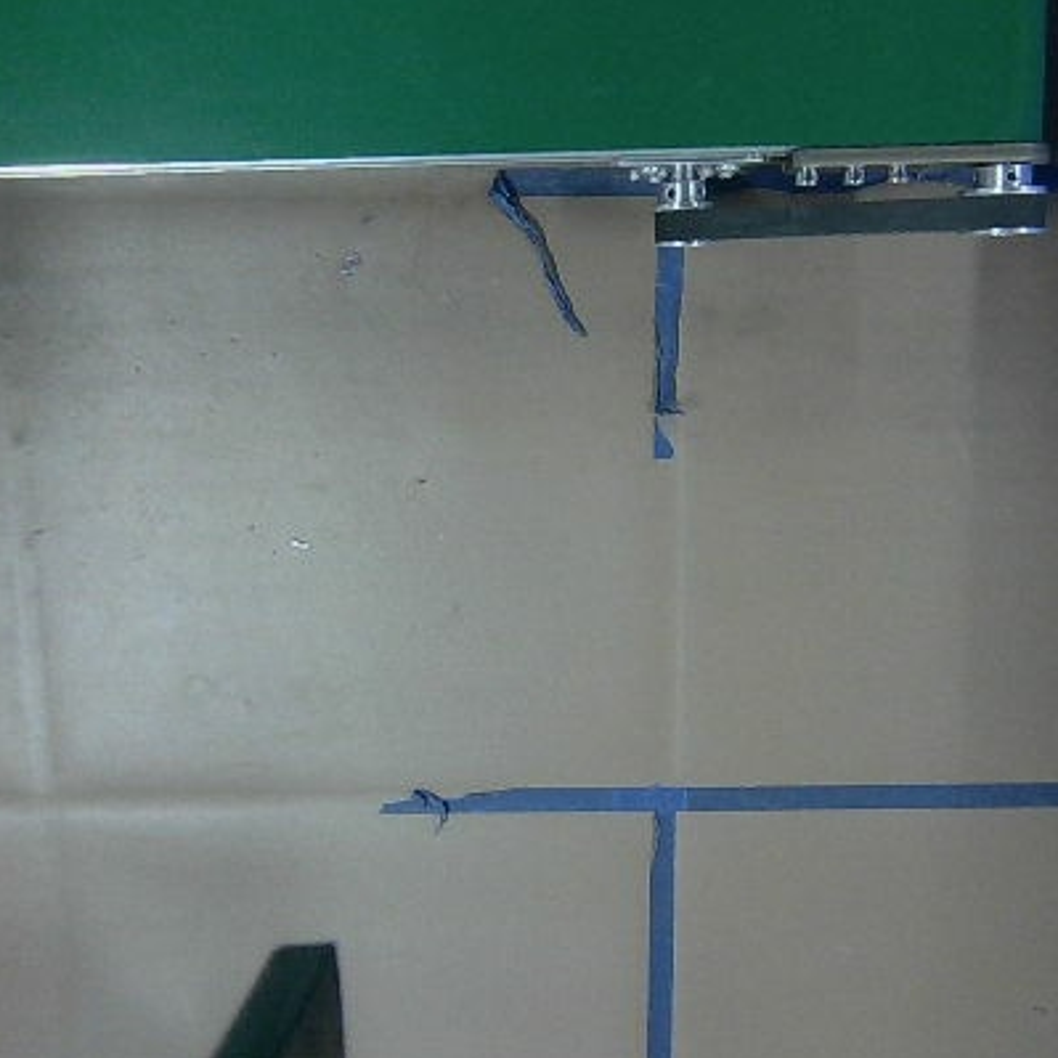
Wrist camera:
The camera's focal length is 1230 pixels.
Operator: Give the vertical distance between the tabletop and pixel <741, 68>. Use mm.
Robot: 72 mm
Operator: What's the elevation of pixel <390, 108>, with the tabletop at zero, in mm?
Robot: 73 mm
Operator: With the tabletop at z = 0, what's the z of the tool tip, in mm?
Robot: 318 mm
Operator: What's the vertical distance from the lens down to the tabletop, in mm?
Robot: 464 mm
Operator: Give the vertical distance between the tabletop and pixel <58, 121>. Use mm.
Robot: 73 mm
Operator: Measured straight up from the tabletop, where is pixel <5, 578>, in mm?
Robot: 0 mm
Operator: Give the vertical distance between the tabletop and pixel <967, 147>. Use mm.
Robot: 76 mm
